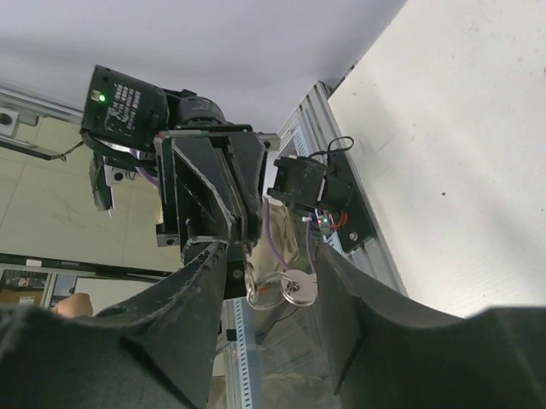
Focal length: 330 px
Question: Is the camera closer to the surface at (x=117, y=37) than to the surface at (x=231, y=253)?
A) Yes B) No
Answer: B

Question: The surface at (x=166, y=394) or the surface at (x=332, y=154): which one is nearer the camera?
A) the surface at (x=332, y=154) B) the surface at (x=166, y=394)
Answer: B

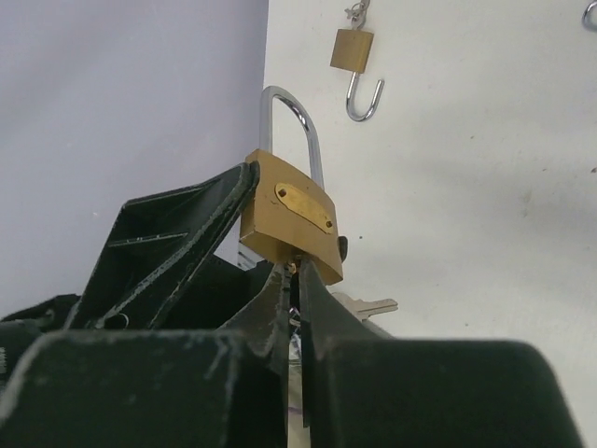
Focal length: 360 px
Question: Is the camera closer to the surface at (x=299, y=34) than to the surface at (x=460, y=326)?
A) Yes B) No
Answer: B

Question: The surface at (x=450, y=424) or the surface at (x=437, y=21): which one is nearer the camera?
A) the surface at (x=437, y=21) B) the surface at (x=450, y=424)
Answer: B

